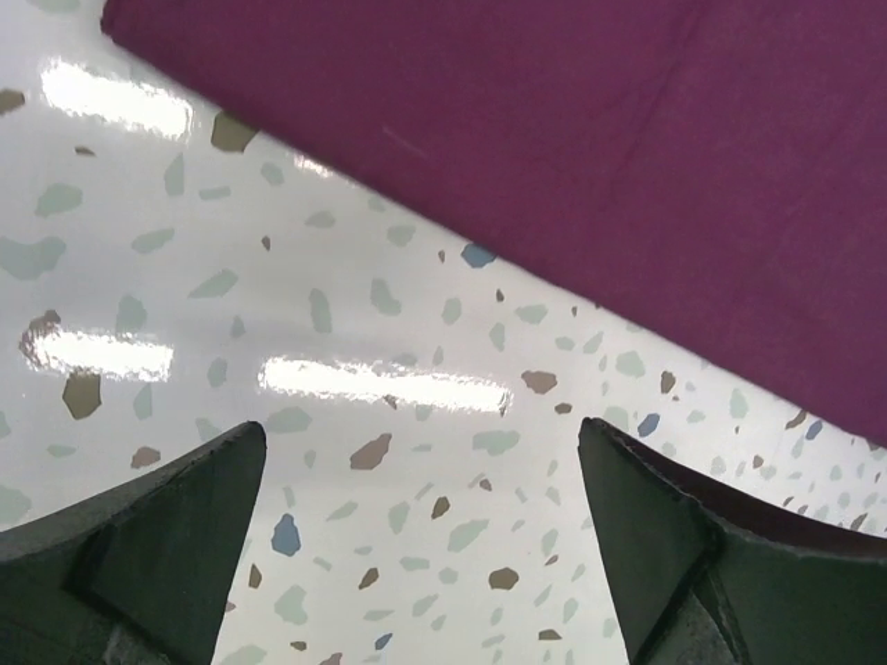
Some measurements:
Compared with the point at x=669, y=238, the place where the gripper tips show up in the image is lower.
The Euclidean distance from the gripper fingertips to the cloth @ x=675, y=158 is 0.191 metres.
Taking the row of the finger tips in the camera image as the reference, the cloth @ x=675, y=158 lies above it.
